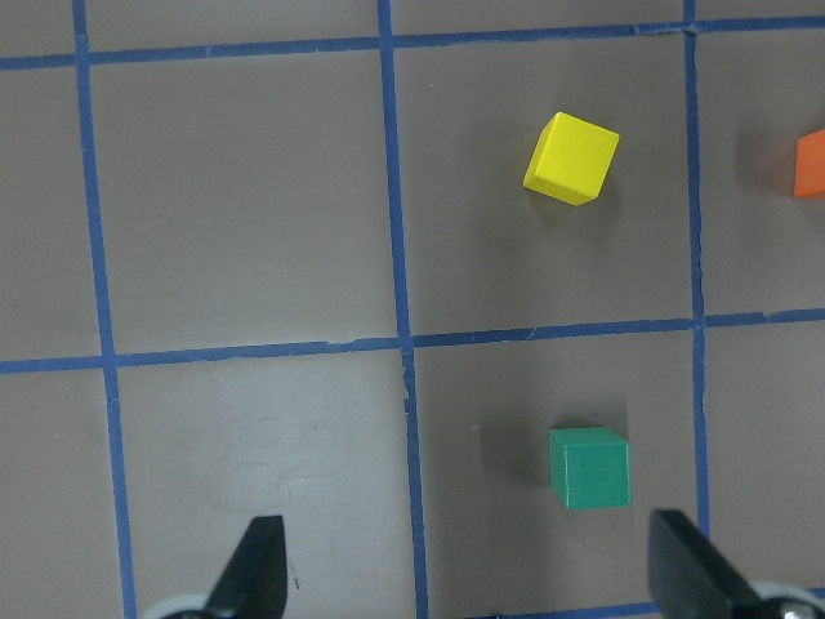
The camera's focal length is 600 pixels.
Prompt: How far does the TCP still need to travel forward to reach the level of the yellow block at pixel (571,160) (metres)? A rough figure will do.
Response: 0.29 metres

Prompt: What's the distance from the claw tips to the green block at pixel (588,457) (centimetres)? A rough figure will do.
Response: 31 centimetres

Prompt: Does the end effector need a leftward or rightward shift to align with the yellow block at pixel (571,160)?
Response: Right

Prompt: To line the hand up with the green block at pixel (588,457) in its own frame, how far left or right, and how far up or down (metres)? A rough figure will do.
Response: 0.11 metres right, then 0.08 metres down

